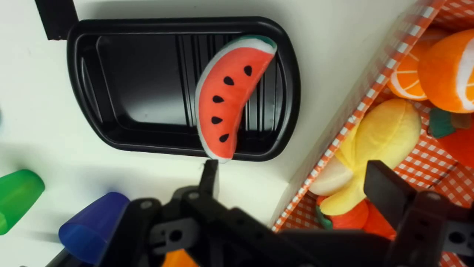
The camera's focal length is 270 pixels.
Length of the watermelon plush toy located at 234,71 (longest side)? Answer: 4.7 inches.
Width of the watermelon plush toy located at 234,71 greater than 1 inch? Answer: Yes.
